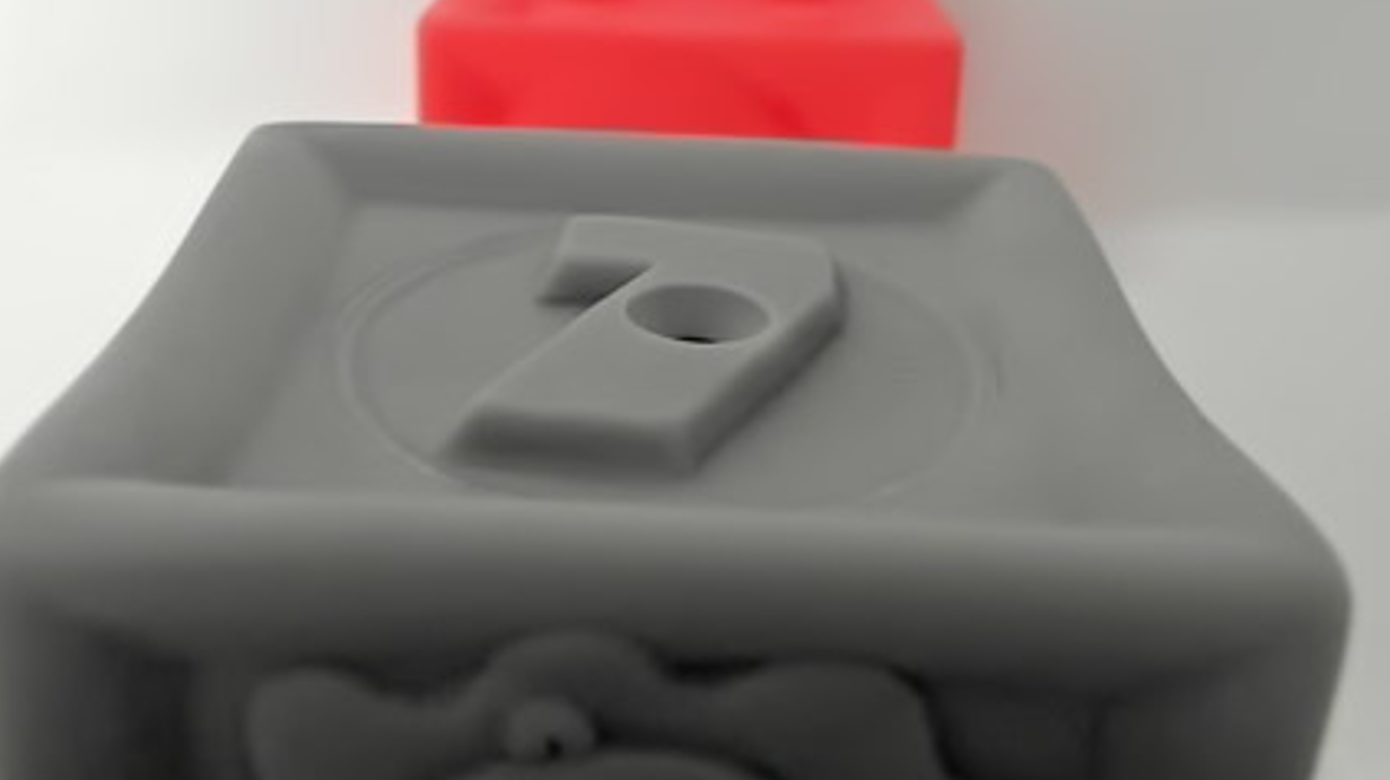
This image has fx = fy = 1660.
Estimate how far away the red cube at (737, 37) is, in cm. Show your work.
Physical size: about 5.3 cm
Edge pixels: (421, 23), (958, 48)
Size in the image = sqrt((958 - 421)^2 + (48 - 23)^2) = 538 px
Depth = focal length * physical size / size in the image = 1660 * 5.3 / 538 = 16.4 cm
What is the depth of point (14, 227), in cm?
22.3
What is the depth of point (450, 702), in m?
0.070
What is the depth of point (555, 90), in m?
0.164
